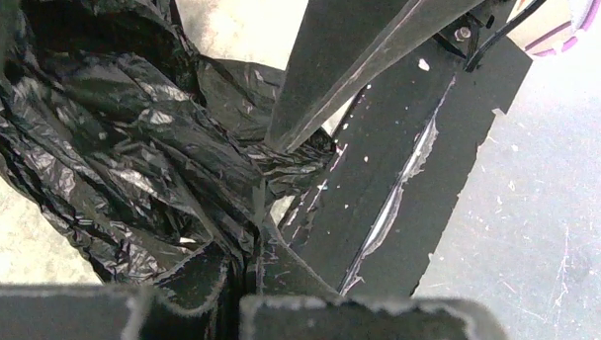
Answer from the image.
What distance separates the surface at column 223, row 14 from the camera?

About 0.314 meters.

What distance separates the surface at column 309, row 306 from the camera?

About 0.034 meters.

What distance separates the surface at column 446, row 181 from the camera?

About 0.358 meters.

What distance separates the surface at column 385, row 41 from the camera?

About 0.109 meters.

